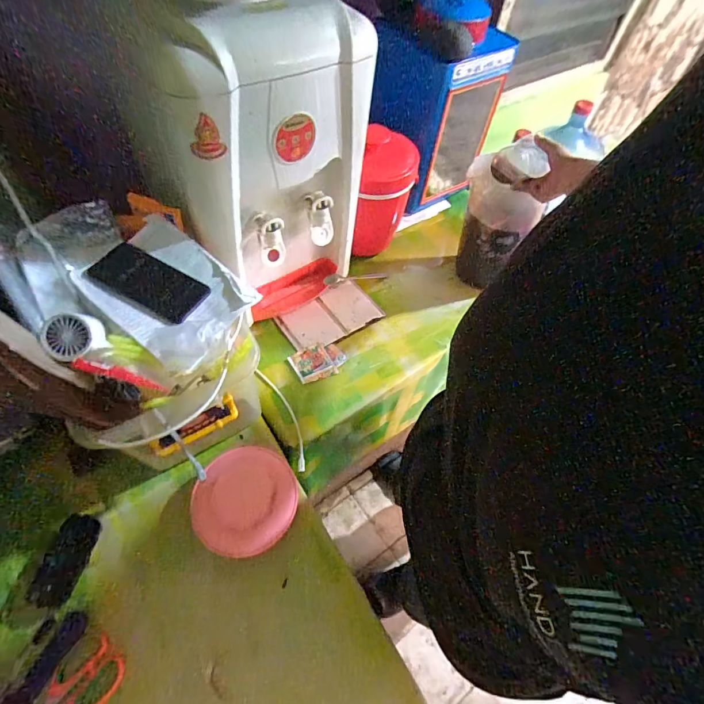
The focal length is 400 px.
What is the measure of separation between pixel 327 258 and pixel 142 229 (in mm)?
364

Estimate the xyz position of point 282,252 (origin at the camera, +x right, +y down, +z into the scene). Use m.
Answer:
(-0.121, -0.174, 0.694)

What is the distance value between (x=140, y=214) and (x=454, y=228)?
836 mm

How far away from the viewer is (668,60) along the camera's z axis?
193.6cm

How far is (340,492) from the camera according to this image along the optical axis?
135.9cm

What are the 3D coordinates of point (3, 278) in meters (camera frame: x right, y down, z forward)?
(-0.433, -0.092, 0.492)

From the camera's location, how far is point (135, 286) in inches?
21.54

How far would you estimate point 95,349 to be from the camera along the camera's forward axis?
1.609 ft

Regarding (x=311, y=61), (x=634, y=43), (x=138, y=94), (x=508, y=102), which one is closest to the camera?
(x=138, y=94)

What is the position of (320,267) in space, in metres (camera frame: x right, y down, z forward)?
(-0.067, -0.182, 0.850)

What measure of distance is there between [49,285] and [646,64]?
2532 millimetres

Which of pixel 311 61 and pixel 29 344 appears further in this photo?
pixel 311 61

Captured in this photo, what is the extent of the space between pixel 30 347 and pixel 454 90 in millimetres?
907

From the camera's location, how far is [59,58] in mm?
426

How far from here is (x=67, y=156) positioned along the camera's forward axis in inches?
20.69

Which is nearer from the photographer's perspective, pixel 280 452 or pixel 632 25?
pixel 280 452

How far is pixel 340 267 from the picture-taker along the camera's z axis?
2.858ft

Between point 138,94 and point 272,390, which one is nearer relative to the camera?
point 138,94

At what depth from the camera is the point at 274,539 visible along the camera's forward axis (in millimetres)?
574

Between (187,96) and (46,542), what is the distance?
63.4cm

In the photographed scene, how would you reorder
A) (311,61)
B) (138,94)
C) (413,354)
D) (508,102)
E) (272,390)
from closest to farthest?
(138,94) → (311,61) → (272,390) → (413,354) → (508,102)

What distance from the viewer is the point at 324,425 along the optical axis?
0.759m

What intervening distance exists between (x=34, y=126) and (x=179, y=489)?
0.531 metres
